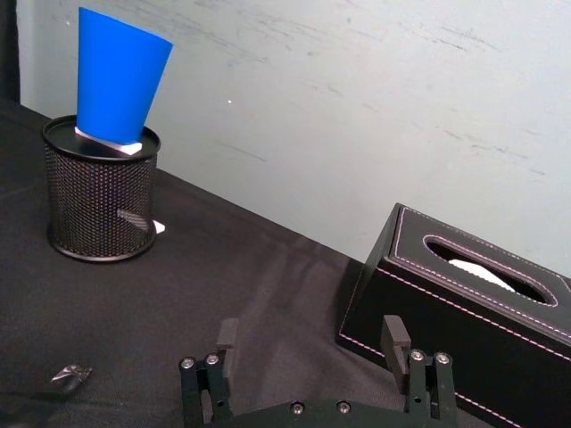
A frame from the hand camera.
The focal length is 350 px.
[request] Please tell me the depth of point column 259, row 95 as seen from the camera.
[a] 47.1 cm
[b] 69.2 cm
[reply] [b] 69.2 cm
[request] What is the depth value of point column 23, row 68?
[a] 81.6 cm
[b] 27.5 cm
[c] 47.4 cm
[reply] [a] 81.6 cm
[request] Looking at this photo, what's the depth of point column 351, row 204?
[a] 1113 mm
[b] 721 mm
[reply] [b] 721 mm
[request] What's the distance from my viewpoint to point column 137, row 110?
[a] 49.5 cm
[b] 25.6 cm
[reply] [b] 25.6 cm
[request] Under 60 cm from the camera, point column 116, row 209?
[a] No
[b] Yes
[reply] [b] Yes
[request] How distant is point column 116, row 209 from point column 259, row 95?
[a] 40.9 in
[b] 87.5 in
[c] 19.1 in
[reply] [c] 19.1 in
